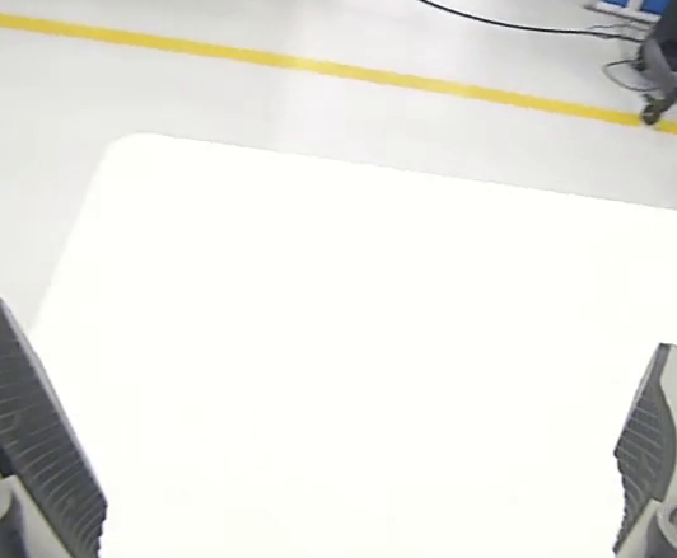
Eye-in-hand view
depth to the spot at [61, 10]: 7.0ft
the spot at [503, 450] depth estimate: 1.2ft
depth separation the spot at [104, 178] to the spot at [78, 89]: 4.4ft
Euclidean the spot at [645, 122]–the spot at [219, 13]: 5.2ft
the spot at [219, 13] camera depth: 7.5ft
the spot at [531, 207] depth from viewpoint: 1.7ft
